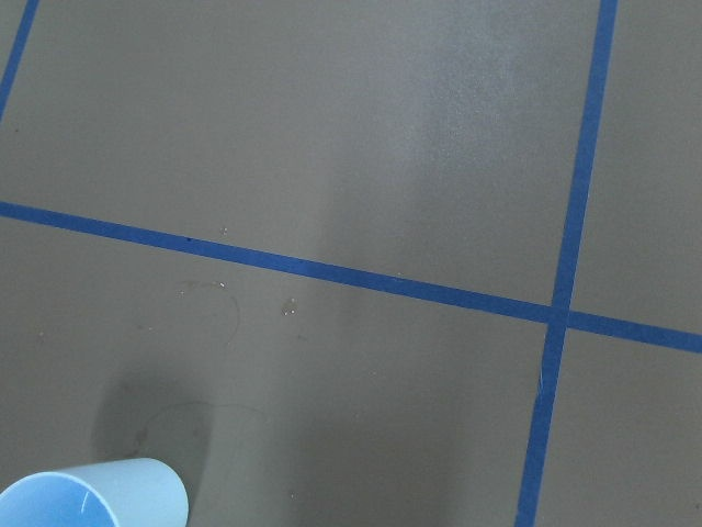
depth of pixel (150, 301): 322 mm
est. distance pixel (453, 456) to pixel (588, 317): 108 mm
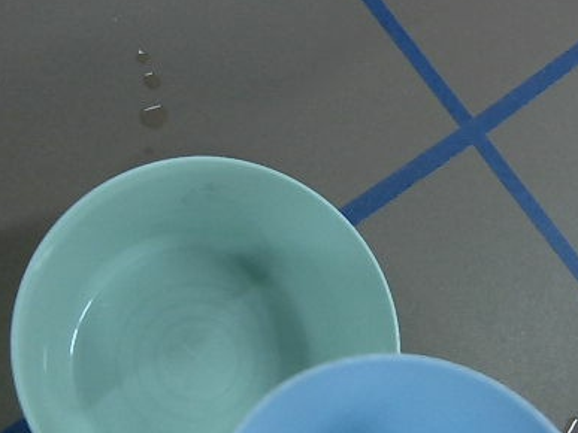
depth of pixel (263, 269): 261 mm
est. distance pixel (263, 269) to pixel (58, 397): 84 mm
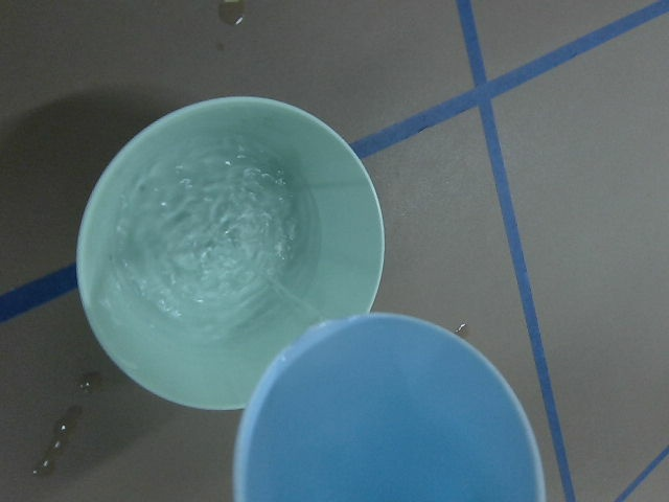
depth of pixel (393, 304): 276 mm
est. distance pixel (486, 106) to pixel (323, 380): 201 mm
